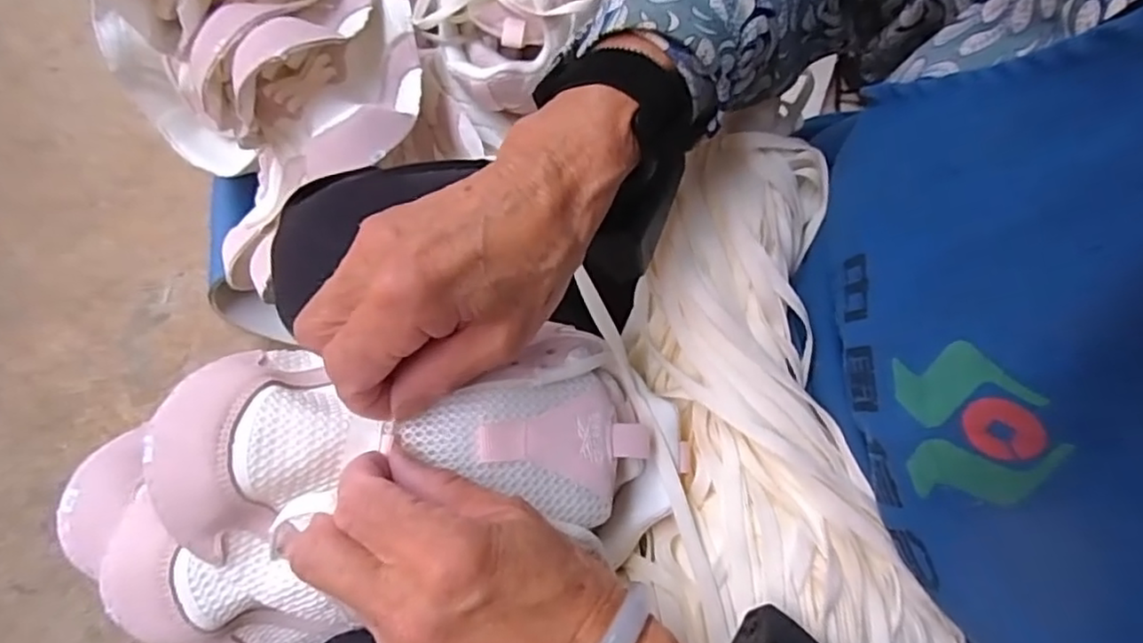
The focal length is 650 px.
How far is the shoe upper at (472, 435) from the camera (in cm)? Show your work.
Endpoints: (143, 472), (643, 426)
True span: about 21.5 cm
Span in pixels = sqrt((643 - 143)^2 + (472 - 426)^2) = 502 px
Distance from the camera = focal length * true span / span in pixels = 650 * 21.5 / 502 = 27.8 cm
